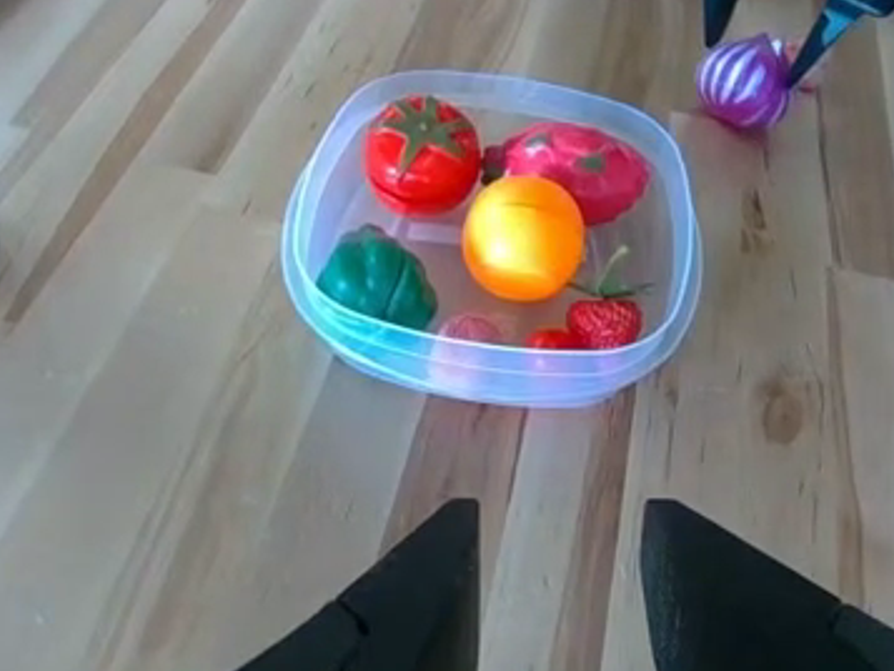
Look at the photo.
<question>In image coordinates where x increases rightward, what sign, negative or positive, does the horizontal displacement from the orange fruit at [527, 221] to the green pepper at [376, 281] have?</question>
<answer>Negative.</answer>
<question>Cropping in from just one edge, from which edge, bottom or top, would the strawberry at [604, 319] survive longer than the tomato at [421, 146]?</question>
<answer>Top.</answer>
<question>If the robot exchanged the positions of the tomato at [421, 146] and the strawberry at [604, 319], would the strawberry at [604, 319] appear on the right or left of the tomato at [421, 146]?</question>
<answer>Left.</answer>
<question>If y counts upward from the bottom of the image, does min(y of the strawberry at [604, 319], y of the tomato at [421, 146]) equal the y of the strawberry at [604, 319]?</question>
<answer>Yes.</answer>
